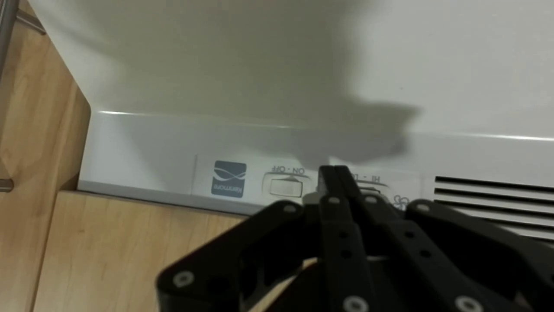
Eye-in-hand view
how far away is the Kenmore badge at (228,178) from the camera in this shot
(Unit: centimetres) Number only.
21.1
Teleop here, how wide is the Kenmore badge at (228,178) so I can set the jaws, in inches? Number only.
0.9
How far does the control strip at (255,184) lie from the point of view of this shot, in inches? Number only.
8.1
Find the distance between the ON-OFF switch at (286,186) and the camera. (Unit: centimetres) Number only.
20.0
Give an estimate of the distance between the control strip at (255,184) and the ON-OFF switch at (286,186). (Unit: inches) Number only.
0.8
